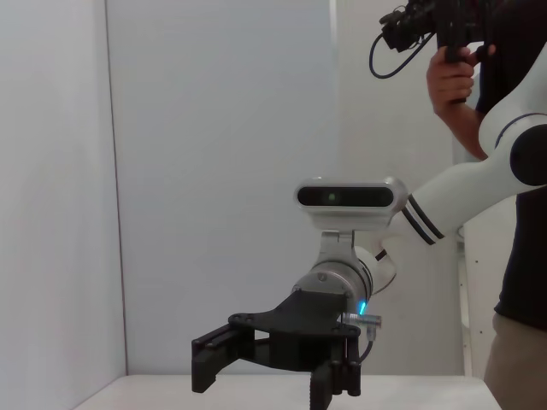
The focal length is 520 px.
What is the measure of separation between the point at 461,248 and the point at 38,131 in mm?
1291

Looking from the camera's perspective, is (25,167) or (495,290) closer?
(25,167)

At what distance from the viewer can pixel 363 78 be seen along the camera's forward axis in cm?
145.8

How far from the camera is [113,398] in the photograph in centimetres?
76.3

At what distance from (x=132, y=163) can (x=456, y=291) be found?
1.033 meters

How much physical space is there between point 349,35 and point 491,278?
2.729 ft

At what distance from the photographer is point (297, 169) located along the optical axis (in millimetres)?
806

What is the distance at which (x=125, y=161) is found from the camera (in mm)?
849

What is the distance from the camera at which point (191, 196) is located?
832 mm

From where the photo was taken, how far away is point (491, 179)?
0.547m

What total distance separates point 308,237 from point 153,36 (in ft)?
1.333

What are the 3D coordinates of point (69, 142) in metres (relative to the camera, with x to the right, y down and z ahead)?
(-0.277, -0.091, 0.734)

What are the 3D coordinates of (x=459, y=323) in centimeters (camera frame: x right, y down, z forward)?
(54.1, 32.8, 148.3)

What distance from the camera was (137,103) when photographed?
33.24 inches

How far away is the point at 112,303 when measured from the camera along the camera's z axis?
0.821 meters

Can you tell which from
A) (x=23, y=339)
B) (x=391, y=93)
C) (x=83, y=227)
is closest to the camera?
(x=23, y=339)

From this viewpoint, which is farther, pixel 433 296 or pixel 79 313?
pixel 433 296

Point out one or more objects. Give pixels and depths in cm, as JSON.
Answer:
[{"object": "person", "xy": [455, 84], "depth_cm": 74.5}]
